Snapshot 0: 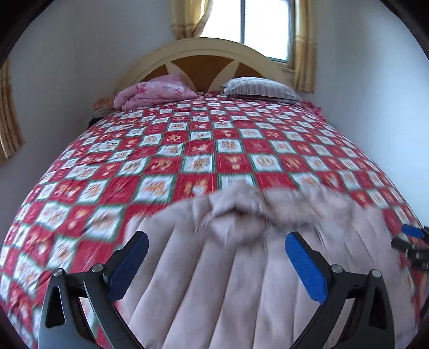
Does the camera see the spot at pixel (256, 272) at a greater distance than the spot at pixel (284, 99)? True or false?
false
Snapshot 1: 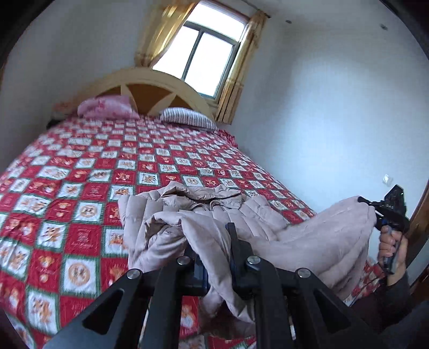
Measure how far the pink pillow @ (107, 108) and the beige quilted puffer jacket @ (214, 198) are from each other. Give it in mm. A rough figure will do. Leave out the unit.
1188
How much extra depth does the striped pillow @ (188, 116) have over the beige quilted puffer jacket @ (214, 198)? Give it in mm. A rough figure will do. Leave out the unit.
946
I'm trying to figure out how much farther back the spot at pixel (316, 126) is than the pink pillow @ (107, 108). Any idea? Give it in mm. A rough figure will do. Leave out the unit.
360
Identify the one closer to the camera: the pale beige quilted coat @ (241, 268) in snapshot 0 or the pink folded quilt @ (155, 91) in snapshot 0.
pale beige quilted coat
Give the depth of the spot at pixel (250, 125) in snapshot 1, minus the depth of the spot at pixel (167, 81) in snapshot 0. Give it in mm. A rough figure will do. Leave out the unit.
1268
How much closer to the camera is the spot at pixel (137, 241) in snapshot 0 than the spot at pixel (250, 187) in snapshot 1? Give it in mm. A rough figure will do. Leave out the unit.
728
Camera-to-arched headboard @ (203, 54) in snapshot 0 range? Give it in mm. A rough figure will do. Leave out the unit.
1056
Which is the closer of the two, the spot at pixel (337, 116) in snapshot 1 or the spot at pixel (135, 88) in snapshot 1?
spot at pixel (337, 116) in snapshot 1
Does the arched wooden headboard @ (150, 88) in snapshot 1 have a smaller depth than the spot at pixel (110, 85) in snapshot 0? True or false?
false
